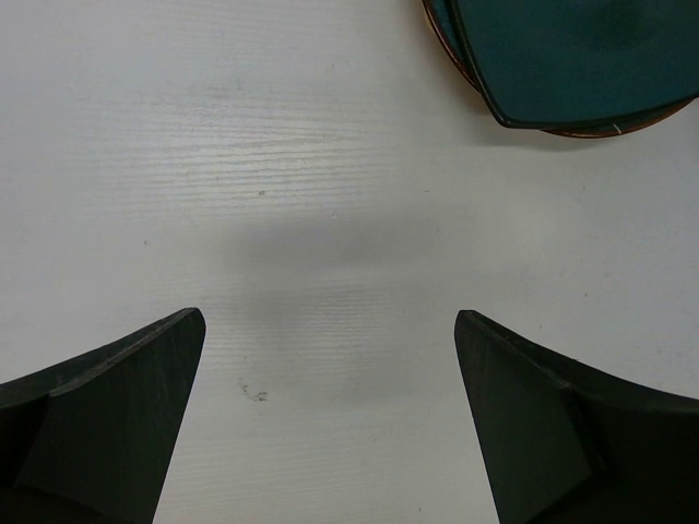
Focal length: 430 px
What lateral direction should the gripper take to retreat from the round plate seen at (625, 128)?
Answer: Left
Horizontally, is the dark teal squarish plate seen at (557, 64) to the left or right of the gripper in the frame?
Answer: Right
